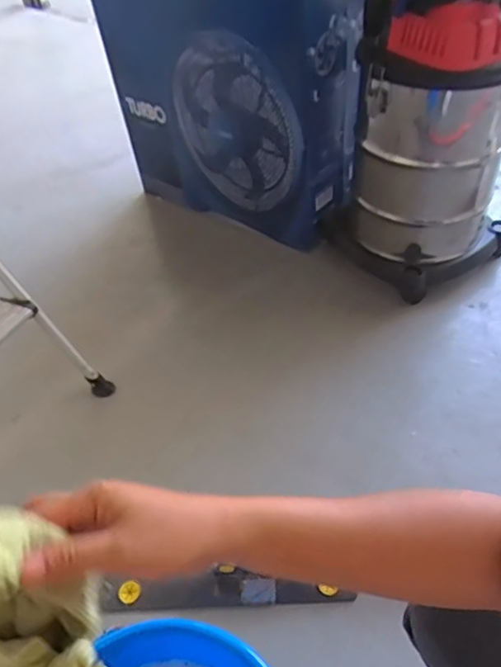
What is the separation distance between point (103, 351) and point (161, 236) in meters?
0.395

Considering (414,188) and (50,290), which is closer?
(414,188)

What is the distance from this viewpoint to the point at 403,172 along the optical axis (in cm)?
108.0

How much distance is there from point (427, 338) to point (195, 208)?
2.530 feet

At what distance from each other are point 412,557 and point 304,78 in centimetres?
100.7

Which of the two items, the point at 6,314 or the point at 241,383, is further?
the point at 241,383

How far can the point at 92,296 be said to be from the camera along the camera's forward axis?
1339 millimetres

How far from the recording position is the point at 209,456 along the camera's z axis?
1.036 m

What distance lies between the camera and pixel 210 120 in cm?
132.8

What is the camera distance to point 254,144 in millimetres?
1280

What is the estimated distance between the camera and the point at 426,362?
3.471 ft

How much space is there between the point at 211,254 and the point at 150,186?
0.357m

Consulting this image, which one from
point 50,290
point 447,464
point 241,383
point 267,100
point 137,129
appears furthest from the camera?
point 137,129

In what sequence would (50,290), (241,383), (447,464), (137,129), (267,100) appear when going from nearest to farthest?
(447,464) → (241,383) → (267,100) → (50,290) → (137,129)

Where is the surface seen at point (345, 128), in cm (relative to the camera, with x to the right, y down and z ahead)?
(21.8, -46.3, 130.2)

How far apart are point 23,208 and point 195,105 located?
23.50 inches

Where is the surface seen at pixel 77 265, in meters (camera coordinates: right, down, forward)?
(-0.415, -0.160, 1.366)

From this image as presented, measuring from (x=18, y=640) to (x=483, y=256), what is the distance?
48.23 inches

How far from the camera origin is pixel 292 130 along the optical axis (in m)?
1.207

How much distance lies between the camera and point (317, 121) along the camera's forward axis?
1208 mm

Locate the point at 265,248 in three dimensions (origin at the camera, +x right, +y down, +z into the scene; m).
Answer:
(0.037, -0.202, 1.364)

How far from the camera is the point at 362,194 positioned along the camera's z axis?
1196mm
